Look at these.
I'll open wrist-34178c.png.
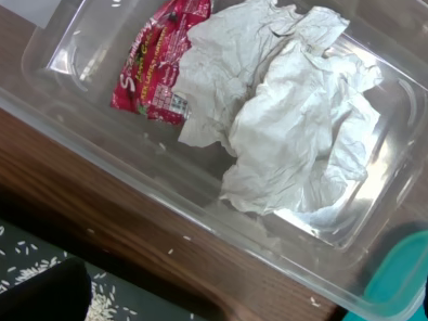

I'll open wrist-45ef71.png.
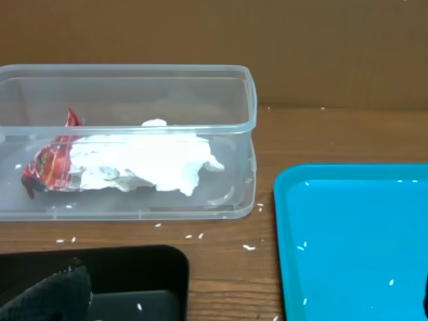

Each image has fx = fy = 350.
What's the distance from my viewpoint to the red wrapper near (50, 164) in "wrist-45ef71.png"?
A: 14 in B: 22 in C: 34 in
A

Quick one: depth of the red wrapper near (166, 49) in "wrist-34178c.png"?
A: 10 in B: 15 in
A

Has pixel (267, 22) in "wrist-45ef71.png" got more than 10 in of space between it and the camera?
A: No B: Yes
B

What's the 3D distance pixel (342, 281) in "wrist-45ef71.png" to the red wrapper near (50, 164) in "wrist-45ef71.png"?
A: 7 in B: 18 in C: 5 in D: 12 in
D

